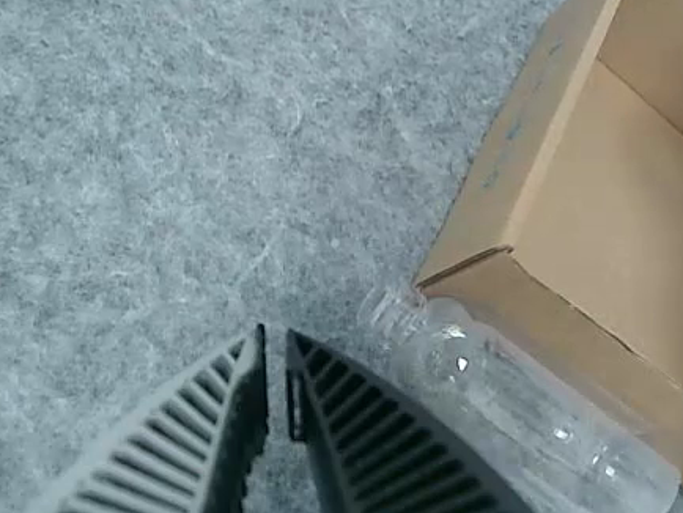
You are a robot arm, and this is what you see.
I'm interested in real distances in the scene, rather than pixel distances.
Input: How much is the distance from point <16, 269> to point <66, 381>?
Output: ~3.5 cm
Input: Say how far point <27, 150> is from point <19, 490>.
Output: ~9.6 cm
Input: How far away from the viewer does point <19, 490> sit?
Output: ~17.7 cm
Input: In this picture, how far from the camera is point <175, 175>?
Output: ~22.5 cm
